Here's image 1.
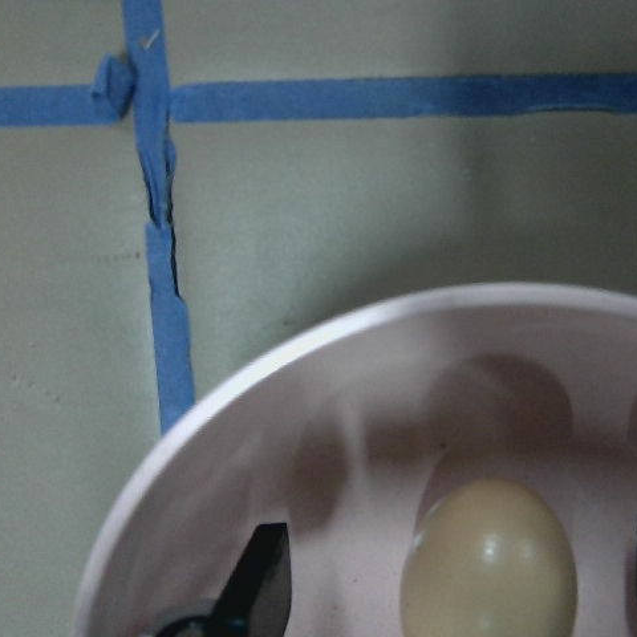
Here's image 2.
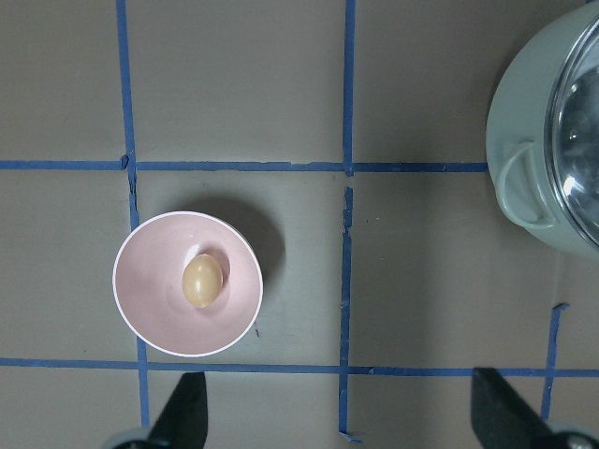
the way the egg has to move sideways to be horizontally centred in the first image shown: left.
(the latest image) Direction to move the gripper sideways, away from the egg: right.
